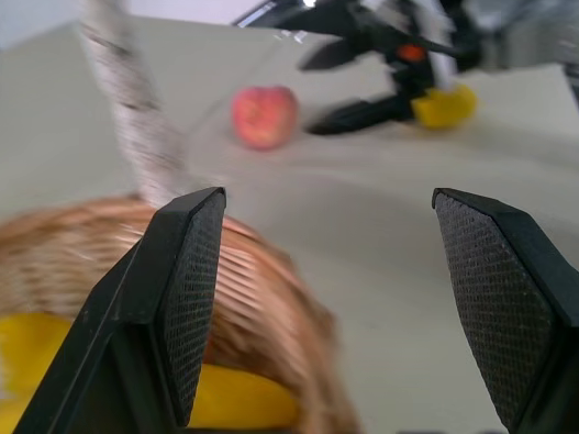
far object the yellow lemon at (x=235, y=400) vs the reddish peach: The reddish peach
the reddish peach_width: 61 mm
